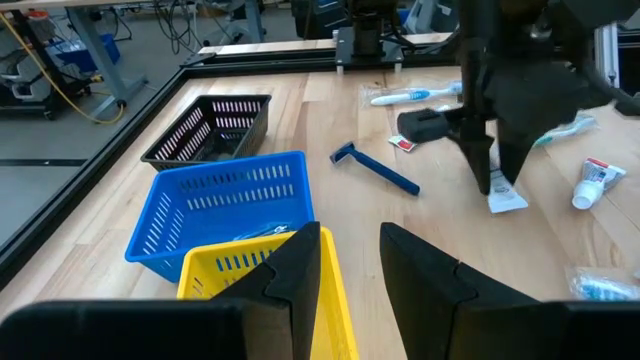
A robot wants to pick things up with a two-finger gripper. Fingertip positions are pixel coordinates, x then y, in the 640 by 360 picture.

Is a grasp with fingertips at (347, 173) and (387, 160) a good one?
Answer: Yes

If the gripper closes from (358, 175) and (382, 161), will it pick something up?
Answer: Yes

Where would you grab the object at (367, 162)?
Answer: [[358, 177], [383, 159]]

